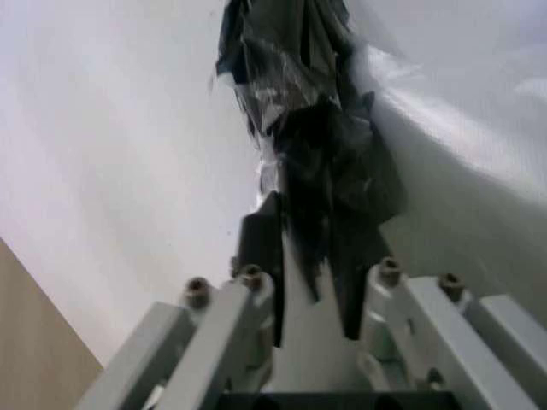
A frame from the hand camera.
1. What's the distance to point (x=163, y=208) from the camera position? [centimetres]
27.0cm.
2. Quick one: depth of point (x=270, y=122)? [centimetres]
12.1cm.
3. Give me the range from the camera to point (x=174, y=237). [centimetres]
28.0cm.
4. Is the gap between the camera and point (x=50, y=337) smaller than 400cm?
Yes.
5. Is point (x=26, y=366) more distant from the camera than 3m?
No.
